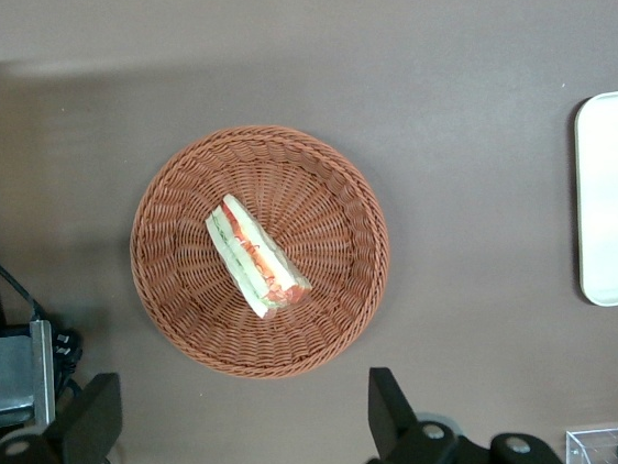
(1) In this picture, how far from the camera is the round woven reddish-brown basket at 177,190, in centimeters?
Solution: About 49.2 cm.
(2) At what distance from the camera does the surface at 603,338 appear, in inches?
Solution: Approximately 22.1 in.
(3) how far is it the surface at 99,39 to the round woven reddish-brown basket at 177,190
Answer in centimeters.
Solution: Looks like 20.5 cm.
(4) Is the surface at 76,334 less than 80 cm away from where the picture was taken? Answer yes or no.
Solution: Yes
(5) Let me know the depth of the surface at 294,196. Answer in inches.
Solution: Its depth is about 20.2 in.
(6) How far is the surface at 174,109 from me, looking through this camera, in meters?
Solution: The camera is 0.511 m from the surface at 174,109.
